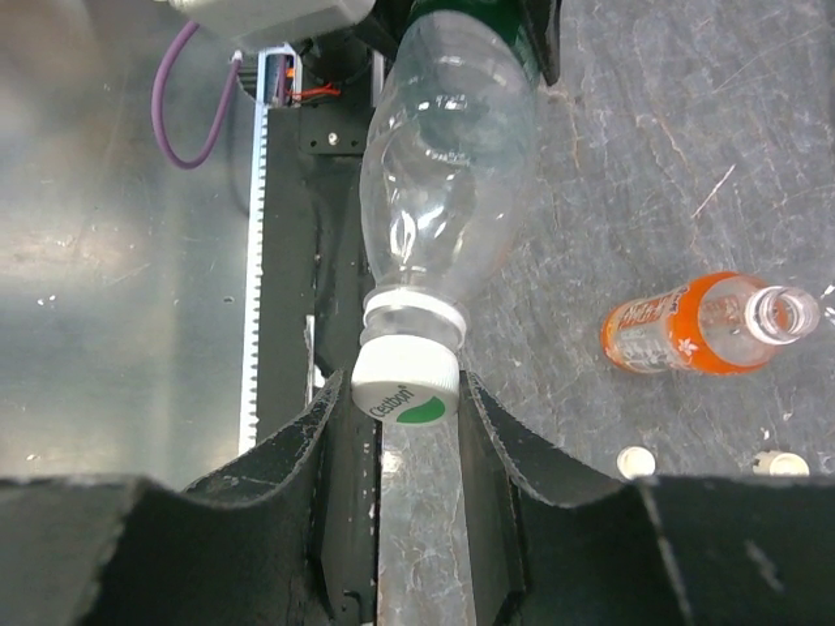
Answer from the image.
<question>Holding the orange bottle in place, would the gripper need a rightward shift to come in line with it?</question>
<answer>Yes.</answer>
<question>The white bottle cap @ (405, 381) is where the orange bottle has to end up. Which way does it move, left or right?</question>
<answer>left</answer>
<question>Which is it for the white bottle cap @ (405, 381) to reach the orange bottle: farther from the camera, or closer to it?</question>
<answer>farther</answer>
